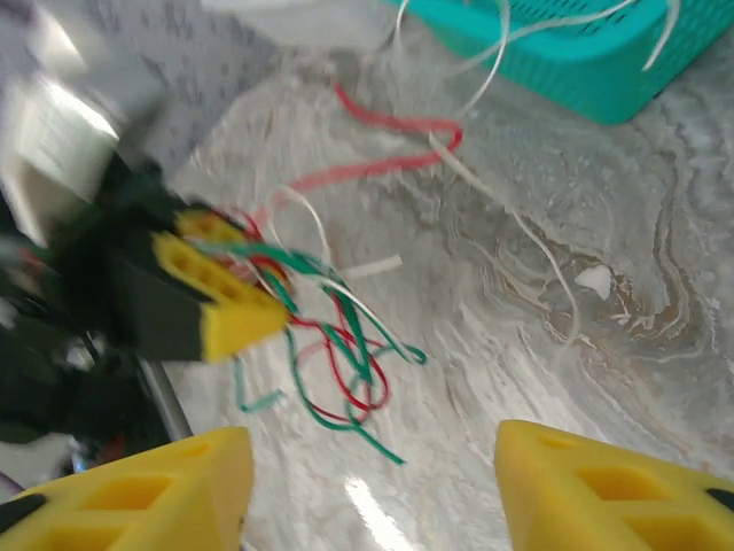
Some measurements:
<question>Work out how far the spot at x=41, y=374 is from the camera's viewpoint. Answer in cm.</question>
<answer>Around 35.3 centimeters.</answer>
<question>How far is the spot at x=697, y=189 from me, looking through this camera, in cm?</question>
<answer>Around 25.5 centimeters.</answer>
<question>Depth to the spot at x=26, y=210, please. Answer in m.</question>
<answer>Around 0.165 meters.</answer>
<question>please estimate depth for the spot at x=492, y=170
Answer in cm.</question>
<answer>Around 33.6 centimeters.</answer>
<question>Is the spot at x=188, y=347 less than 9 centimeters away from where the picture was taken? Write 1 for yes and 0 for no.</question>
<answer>0</answer>
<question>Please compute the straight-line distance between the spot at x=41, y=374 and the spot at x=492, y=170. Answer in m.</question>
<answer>Around 0.388 meters.</answer>
